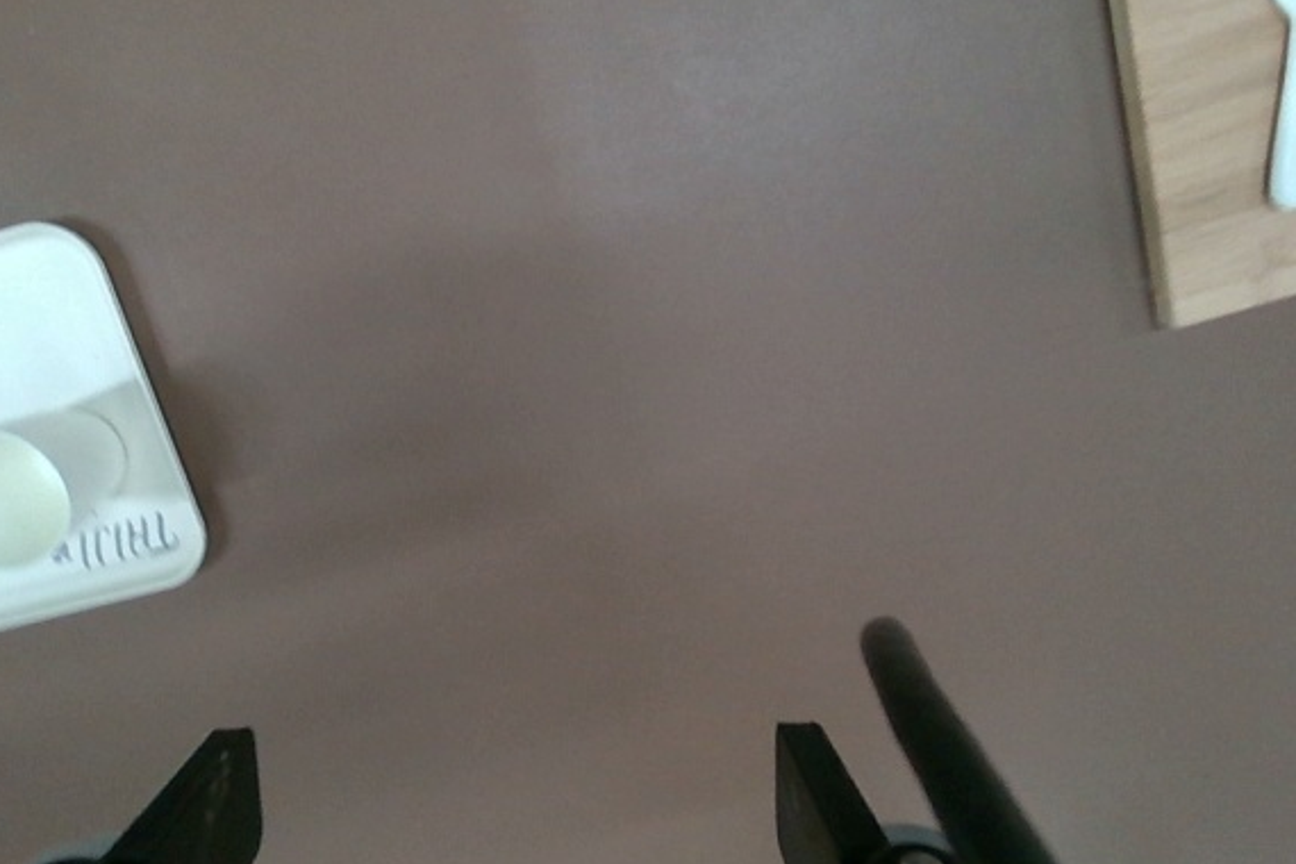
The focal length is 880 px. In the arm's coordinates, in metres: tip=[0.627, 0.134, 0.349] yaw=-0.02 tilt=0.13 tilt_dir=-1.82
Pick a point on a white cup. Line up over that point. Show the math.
White cup: pixel (1, 492)
Going straight down, the gripper lands at: (566, 371)
Gap right in the picture ≈ -0.305 m
Gap up in the picture ≈ -0.053 m
Picture right, in the arm's axes = (cos(yaw), sin(yaw)) = (cos(-0.02), sin(-0.02)) = (1.000, -0.020)
Picture up, in the arm's axes = (-sin(yaw), cos(yaw)) = (0.020, 1.000)
Move = gap right × picture right + gap up × picture up = -0.305 × (1.000, -0.020) + (-0.053) × (0.020, 1.000) = (-0.306, -0.047) m
New position = tip + move = (0.627, 0.134) + (-0.306, -0.047) = (0.321, 0.087) m
Distance to move = √((-0.306)² + (-0.047)²) = 0.310 m
Already lined up (within 0.02 m)? 0.310 ≥ 0.02, so no
